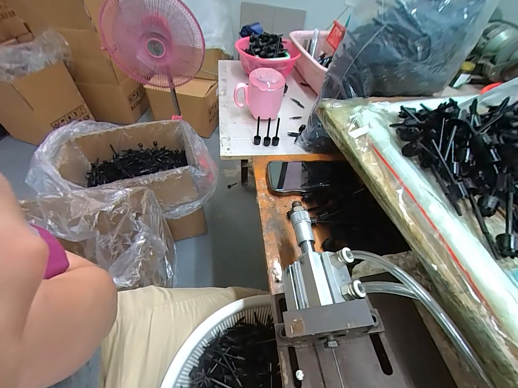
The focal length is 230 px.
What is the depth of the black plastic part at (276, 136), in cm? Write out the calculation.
Endpoints: (279, 117), (274, 146)
Actual span ≈ 6.0 cm
Span in the image = √((279 − 274)² + (146 − 117)²) = 29 px
Distance = focal length × actual span / span in the image = 230 × 6.0 / 29 = 47.6 cm
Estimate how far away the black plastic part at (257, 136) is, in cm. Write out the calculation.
Endpoints: (259, 117), (256, 145)
Actual span ≈ 5.9 cm
Span in the image = √((259 − 256)² + (145 − 117)²) = 28 px
Distance = focal length × actual span / span in the image = 230 × 5.9 / 28 = 48.5 cm
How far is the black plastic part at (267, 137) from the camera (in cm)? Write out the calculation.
Endpoints: (269, 118), (266, 146)
Actual span ≈ 5.9 cm
Span in the image = √((269 − 266)² + (146 − 118)²) = 28 px
Distance = focal length × actual span / span in the image = 230 × 5.9 / 28 = 48.5 cm
